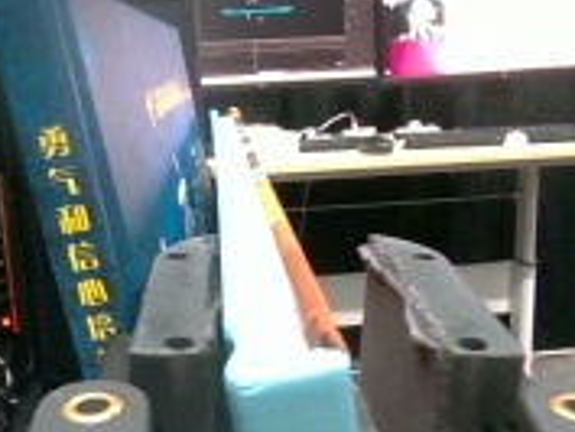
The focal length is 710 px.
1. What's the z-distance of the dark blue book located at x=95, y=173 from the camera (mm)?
85
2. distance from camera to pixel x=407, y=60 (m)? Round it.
1.84
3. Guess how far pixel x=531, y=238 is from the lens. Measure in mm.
1951
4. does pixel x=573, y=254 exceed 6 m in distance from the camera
No.
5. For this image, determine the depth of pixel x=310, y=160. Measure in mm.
1483
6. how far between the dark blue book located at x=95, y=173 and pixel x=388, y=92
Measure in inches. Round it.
77
